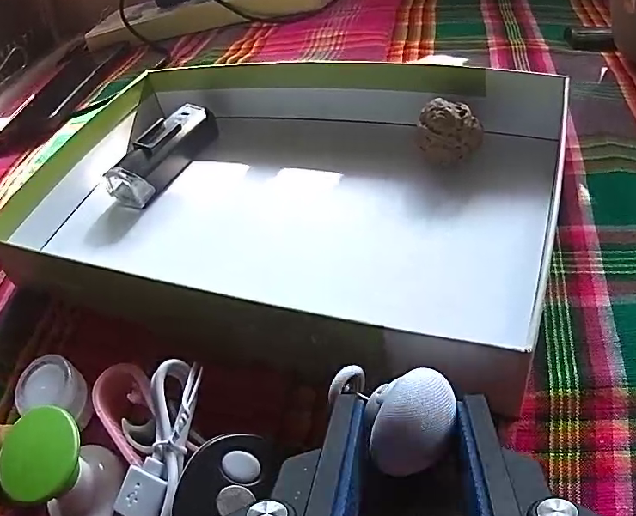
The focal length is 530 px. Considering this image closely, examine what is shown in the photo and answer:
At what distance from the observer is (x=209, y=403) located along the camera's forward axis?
17.1 centimetres

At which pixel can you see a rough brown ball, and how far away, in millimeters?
(449, 131), 215 millimeters

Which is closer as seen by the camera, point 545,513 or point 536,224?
point 545,513

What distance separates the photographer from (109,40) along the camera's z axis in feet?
1.575

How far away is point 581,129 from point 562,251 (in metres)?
0.089

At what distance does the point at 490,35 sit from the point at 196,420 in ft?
1.019

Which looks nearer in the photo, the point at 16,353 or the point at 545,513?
the point at 545,513

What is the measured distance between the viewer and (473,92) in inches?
9.04

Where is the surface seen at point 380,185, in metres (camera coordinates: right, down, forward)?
(0.027, -0.032, 0.229)

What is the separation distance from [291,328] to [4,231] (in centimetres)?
17.2

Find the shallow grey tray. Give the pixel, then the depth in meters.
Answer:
(279, 314), 0.149 meters

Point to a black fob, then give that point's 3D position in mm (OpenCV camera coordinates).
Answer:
(228, 473), at (-25, 56, 129)

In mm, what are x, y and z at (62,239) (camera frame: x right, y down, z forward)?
(-137, -11, 258)

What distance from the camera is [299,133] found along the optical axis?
10.71 inches

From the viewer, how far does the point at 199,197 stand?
254mm

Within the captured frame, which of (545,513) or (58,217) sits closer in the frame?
(545,513)

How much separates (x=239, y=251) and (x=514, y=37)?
24.8 centimetres

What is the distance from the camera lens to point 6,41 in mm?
529

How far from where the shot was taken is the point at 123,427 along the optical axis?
0.156m

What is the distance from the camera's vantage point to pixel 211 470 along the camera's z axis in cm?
13.0
